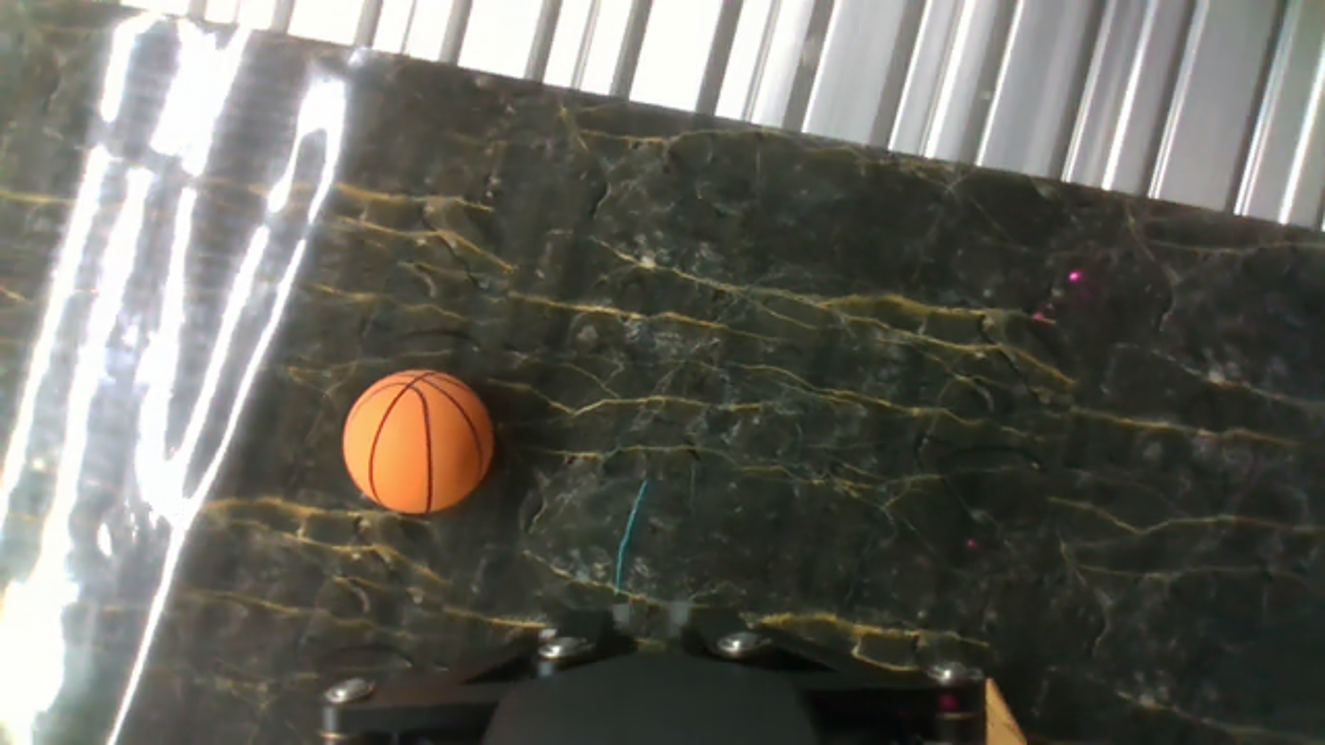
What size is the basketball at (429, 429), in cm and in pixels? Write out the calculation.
Physical size: about 5.8 cm
Edge pixels: (365, 494), (469, 390)
Size in pixels = sqrt((469 - 365)^2 + (494 - 390)^2) = 147 px
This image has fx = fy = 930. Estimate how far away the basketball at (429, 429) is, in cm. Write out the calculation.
Depth = focal length * physical size / size in pixels = 930 * 5.8 / 147 = 36.7 cm
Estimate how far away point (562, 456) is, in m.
0.425
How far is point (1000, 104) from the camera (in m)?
0.422
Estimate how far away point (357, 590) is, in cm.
42.7
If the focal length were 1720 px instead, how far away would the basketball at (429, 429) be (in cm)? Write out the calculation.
Depth = focal length * physical size / size in pixels = 1720 * 5.8 / 147 = 67.9 cm
